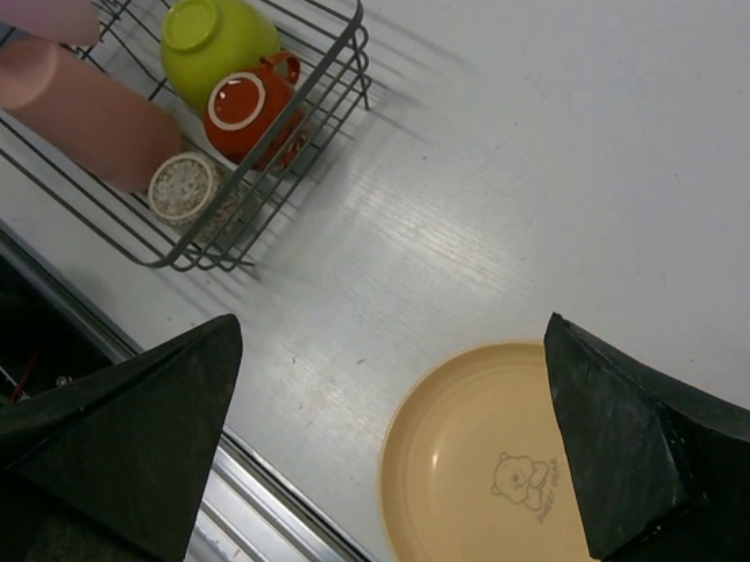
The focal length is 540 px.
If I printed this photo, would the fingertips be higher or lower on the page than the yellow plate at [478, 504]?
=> Higher
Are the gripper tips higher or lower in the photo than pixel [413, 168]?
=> Lower
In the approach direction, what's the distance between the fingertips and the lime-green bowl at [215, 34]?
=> Approx. 34.4 cm
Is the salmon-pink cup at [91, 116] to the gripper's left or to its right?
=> Left
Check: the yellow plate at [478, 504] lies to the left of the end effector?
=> No
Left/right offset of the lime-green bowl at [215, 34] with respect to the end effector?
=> Left by 15.8 cm
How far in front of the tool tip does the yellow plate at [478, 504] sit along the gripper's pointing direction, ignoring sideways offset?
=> Approx. 3.2 cm
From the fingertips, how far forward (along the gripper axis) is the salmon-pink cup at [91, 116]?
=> Approx. 25.9 cm
